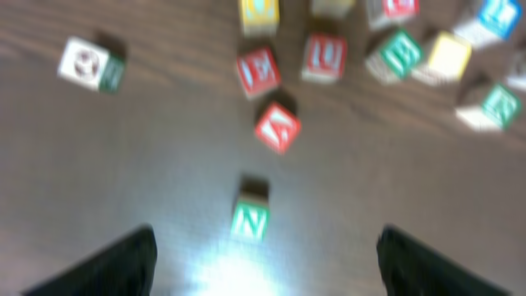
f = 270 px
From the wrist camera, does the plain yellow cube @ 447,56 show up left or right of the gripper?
My answer: right.

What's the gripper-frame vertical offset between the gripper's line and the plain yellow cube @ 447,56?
Target offset 4.3 centimeters up.

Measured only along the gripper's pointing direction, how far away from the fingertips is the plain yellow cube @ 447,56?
16.9 centimeters.

